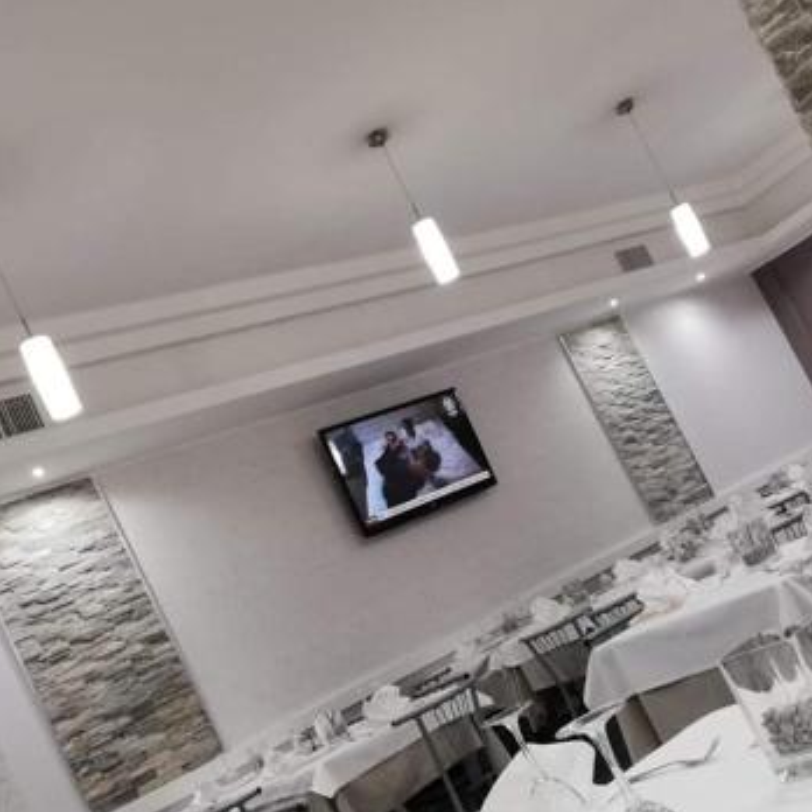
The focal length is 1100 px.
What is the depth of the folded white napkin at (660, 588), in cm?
435.9
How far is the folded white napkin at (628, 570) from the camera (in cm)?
646.1
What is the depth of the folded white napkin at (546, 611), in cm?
673.2
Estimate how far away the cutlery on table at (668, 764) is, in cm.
174.6
